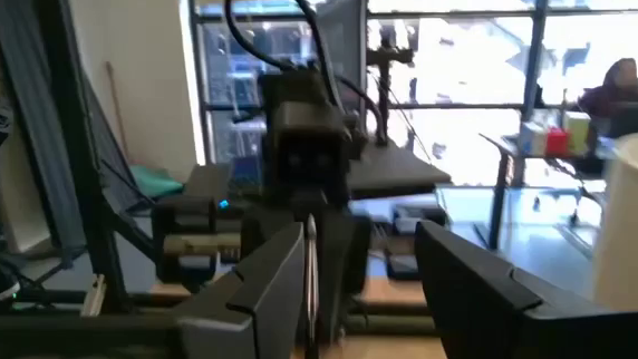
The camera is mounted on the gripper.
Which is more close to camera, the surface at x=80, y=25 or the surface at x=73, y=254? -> The surface at x=73, y=254.
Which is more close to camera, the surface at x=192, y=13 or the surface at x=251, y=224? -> The surface at x=251, y=224.
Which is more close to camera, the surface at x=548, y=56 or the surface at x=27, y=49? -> The surface at x=27, y=49.
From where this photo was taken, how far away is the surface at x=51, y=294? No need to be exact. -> 0.8 m.
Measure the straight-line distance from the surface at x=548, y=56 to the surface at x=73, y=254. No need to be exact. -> 4.4 m.
